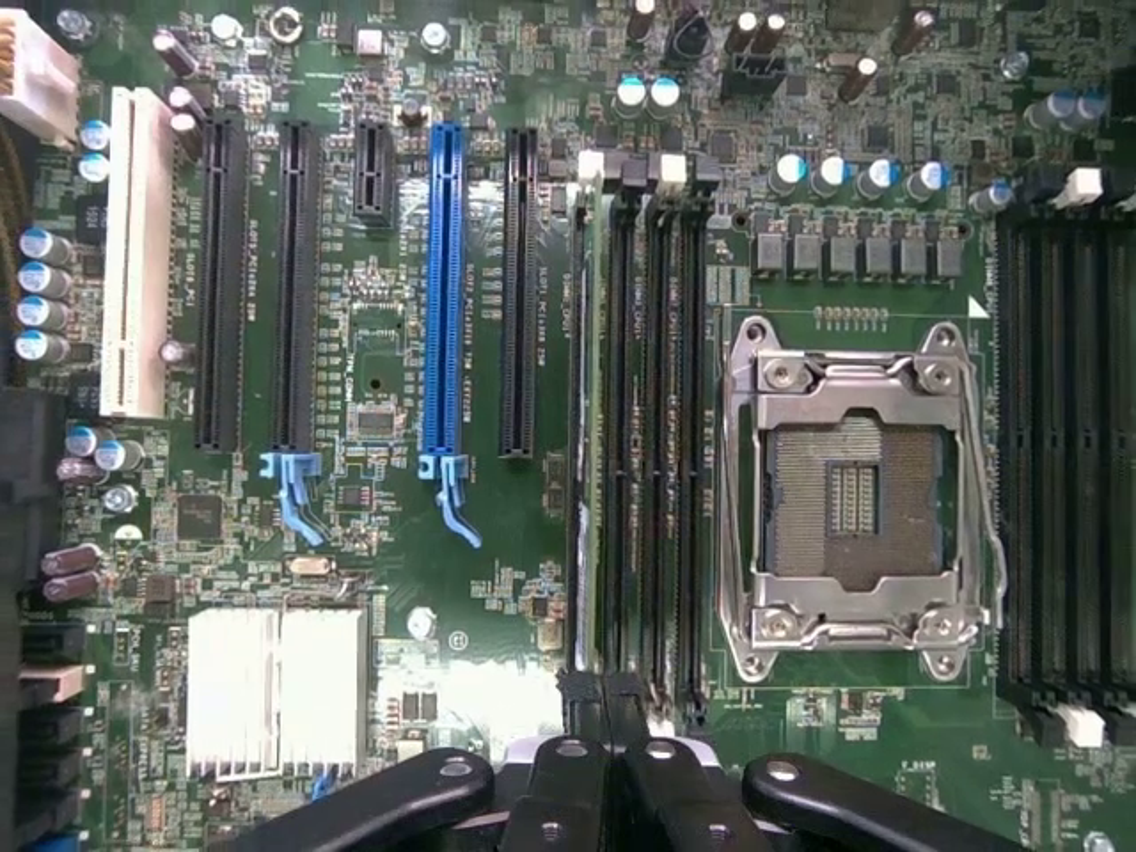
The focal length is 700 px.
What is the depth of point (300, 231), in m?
0.191
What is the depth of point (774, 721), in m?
0.197
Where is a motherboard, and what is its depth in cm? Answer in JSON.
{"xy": [474, 350], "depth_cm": 19.6}
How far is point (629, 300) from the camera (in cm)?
19.7
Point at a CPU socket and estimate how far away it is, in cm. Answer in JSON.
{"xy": [858, 542], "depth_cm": 19.7}
